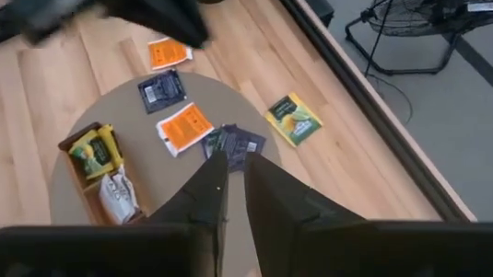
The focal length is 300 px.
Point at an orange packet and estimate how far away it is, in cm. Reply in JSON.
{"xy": [186, 126], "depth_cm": 50.3}
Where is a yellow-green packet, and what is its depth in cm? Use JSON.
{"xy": [295, 121], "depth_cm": 48.6}
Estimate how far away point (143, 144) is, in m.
0.51
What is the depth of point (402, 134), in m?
0.45
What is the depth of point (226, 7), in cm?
59.5
